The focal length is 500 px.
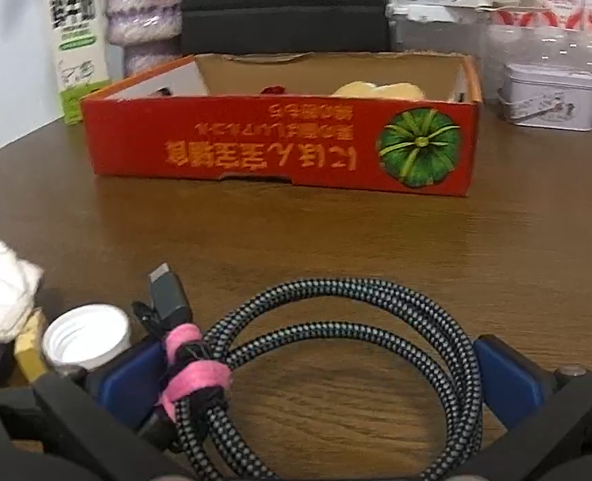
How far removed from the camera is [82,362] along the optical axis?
19.5 cm

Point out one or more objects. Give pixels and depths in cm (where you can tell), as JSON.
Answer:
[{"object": "coiled braided cable", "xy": [355, 344]}, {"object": "red box", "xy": [284, 144], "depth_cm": 36.6}, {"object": "white cap", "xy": [87, 337], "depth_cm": 20.7}, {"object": "small tin", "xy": [548, 97], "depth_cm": 48.3}, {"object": "pink tie", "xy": [189, 381]}]

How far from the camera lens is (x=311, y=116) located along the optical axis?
34.8 cm

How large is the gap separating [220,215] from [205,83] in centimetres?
31.1

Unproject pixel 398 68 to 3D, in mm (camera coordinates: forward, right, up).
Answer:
(525, 112, 189)

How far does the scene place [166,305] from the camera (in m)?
0.142

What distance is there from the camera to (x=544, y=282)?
0.252 metres

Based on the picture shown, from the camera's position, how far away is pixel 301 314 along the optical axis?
0.241 metres

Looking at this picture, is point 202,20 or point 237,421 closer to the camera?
point 237,421

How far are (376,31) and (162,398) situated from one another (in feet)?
1.644

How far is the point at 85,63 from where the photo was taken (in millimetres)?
596

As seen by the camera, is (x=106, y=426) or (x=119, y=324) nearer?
(x=106, y=426)

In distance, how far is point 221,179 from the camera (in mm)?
399

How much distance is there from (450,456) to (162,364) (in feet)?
0.253

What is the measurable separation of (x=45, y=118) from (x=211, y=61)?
1.485 feet

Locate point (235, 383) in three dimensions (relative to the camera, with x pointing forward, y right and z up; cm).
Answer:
(20.5, -2.6, -6.0)

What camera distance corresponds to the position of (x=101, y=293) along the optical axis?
27.1 centimetres

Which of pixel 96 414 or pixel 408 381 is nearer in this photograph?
pixel 96 414
